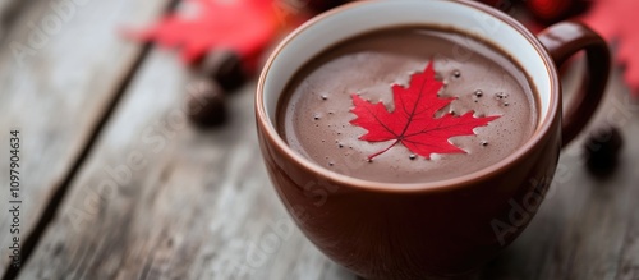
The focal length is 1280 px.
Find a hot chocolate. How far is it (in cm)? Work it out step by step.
Pixel: (375, 83)
Edges: (277, 109), (536, 99)
Apparent size = sqrt((536 - 277)**2 + (109 - 99)**2) = 259 px
True size ~ 8.2 cm
Distance = focal length * true size / apparent size = 1280 * 8.2 / 259 = 40.5 cm
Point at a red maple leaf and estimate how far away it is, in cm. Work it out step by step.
Pixel: (415, 118)
Edges: (352, 111), (499, 116)
Apparent size = sqrt((499 - 352)**2 + (116 - 111)**2) = 147 px
True size ~ 4.5 cm
Distance = focal length * true size / apparent size = 1280 * 4.5 / 147 = 39.2 cm
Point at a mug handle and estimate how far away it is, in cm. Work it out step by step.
Pixel: (593, 77)
Edges: (573, 21), (583, 128)
Apparent size = sqrt((583 - 573)**2 + (128 - 21)**2) = 107 px
True size ~ 3.4 cm
Distance = focal length * true size / apparent size = 1280 * 3.4 / 107 = 40.7 cm
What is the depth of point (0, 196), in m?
0.462
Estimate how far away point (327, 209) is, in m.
0.373
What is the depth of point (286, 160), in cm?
37.3
